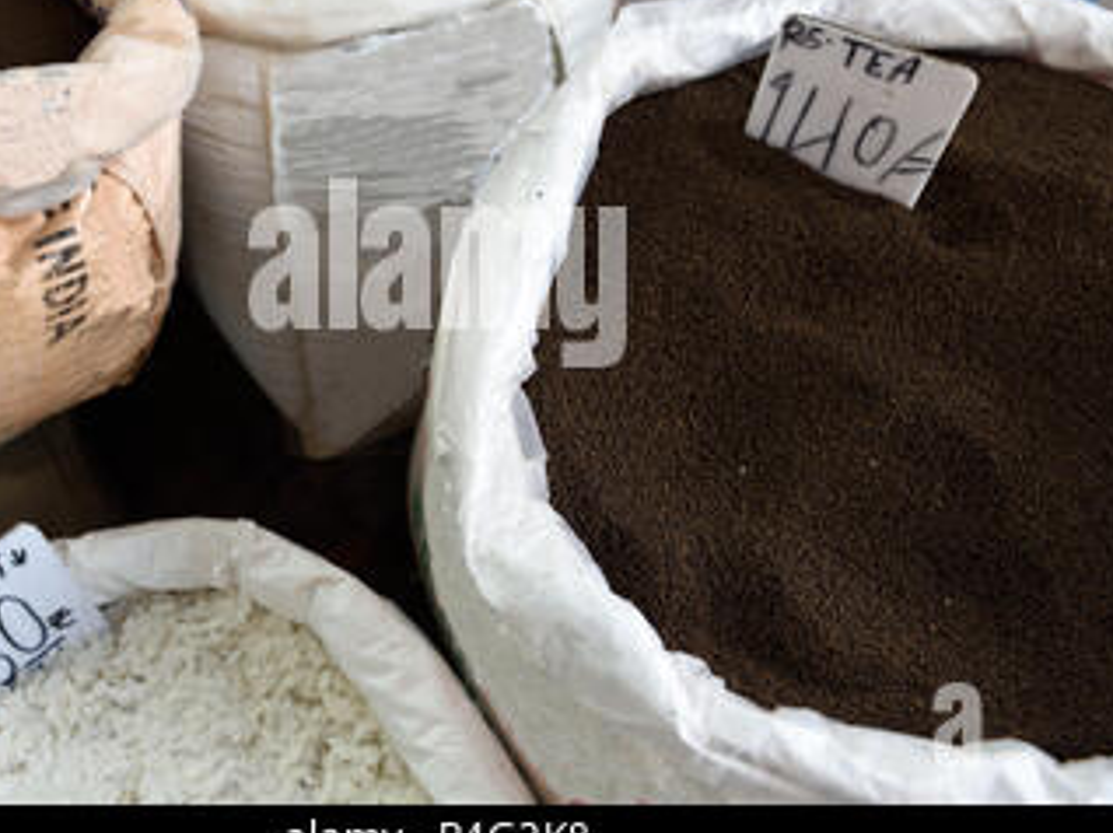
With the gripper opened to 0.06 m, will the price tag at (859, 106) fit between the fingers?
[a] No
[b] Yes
a
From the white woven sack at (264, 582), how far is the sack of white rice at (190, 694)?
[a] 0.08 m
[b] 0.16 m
a
